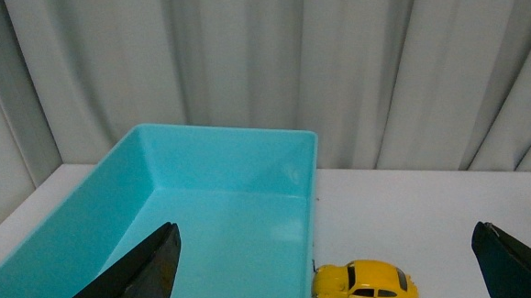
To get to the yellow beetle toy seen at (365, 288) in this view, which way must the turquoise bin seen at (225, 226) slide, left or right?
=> right
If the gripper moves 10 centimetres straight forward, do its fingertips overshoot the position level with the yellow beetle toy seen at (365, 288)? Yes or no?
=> No
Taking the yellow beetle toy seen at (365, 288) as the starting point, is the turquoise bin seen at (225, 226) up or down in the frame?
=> up
